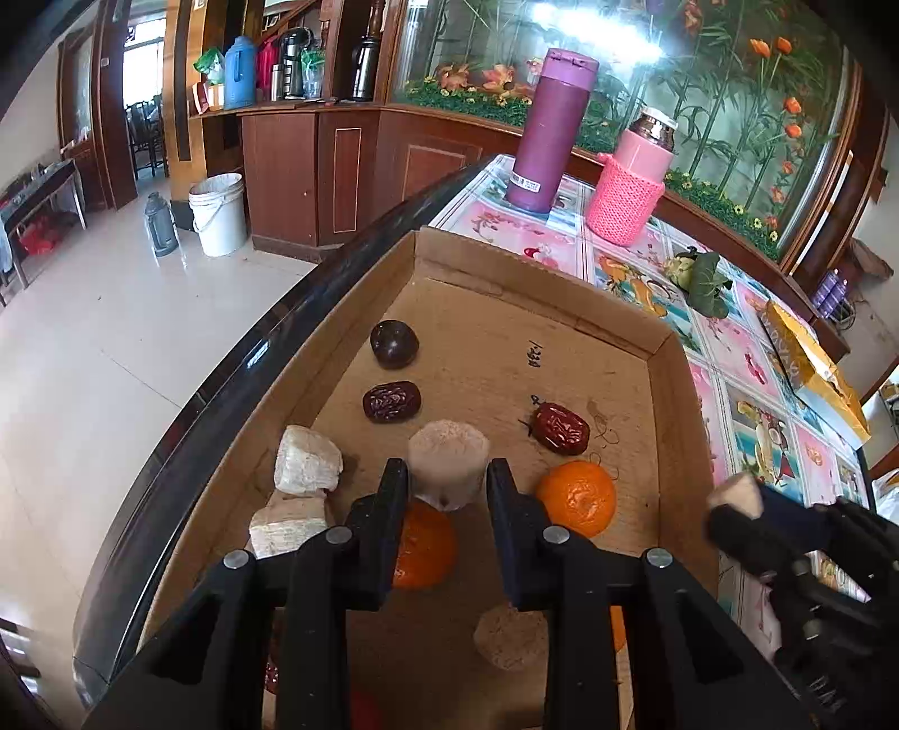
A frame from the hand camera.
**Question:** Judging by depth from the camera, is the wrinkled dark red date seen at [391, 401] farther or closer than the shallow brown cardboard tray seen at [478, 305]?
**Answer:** Closer

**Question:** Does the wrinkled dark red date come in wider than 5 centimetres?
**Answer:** Nope

